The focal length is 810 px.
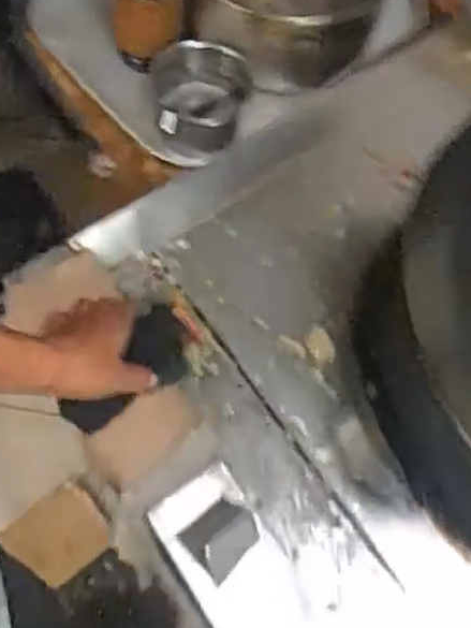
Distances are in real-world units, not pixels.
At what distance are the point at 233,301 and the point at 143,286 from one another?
94 millimetres

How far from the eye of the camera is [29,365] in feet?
2.015

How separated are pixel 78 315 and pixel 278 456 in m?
0.234

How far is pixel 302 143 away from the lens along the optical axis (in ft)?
3.036

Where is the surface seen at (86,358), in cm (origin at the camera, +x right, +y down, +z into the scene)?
(-12.0, 3.3, 65.9)

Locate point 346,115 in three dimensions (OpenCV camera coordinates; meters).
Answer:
(0.129, -0.233, 0.936)

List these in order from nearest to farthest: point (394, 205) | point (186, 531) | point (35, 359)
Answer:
1. point (35, 359)
2. point (186, 531)
3. point (394, 205)

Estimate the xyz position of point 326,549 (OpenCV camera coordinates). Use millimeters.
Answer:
(80, 205, 782)

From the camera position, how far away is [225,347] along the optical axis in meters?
0.825

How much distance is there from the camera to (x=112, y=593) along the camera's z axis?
1352 millimetres

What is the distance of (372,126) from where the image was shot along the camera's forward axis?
928mm

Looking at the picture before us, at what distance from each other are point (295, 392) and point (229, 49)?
1.307ft

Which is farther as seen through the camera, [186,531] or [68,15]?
[68,15]

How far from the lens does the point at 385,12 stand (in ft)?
3.184

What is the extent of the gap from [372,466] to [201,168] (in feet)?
1.213

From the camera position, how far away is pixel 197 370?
31.91 inches

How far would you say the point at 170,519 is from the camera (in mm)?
716

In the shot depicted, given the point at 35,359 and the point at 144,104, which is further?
the point at 144,104

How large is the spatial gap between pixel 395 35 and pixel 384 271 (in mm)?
335

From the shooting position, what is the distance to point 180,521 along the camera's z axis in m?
0.719

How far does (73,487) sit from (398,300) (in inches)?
30.84

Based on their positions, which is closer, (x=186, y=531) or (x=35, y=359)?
(x=35, y=359)

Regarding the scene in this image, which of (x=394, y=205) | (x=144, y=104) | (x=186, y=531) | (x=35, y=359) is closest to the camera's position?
(x=35, y=359)
